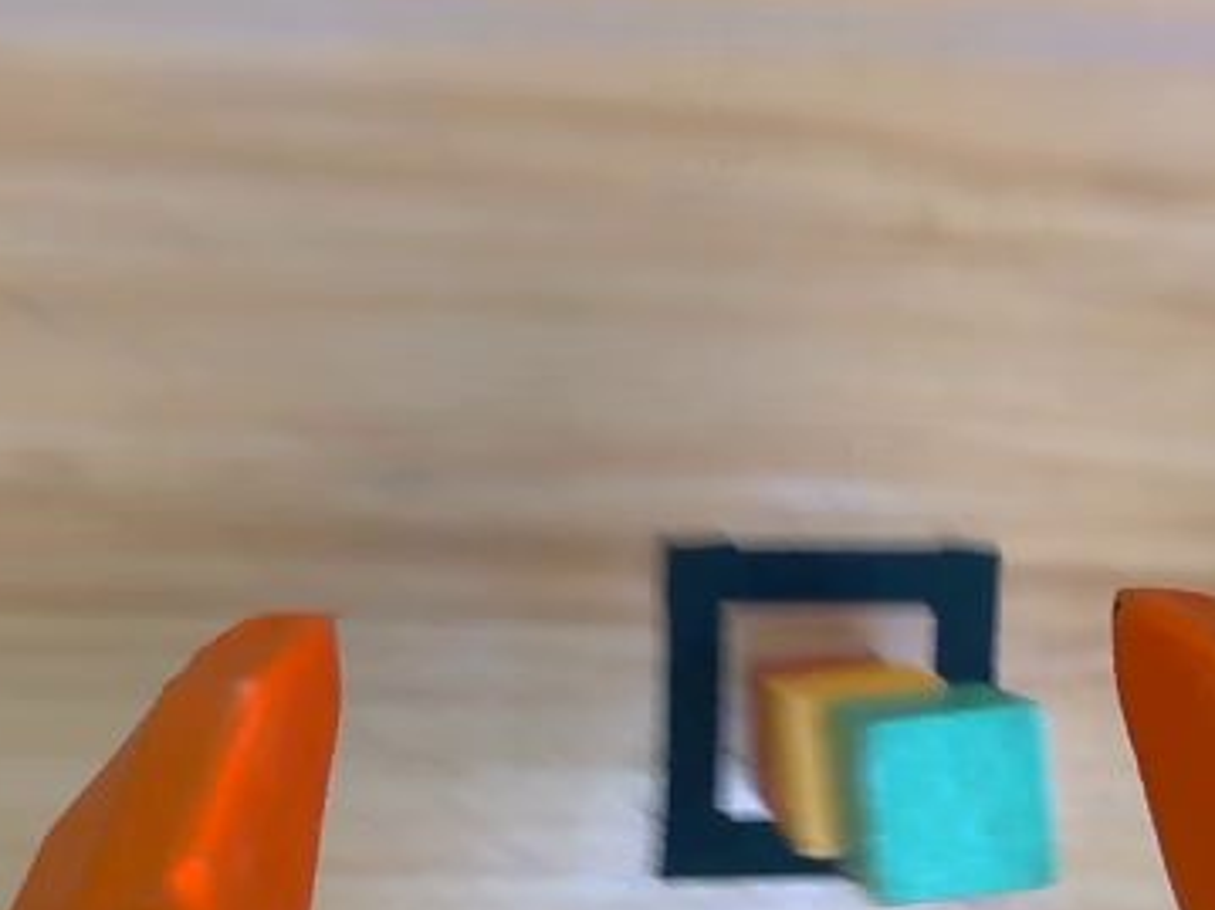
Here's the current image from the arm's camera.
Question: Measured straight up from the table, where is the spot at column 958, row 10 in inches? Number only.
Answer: 0

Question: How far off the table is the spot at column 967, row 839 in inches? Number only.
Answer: 3

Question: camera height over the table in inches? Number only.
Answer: 15

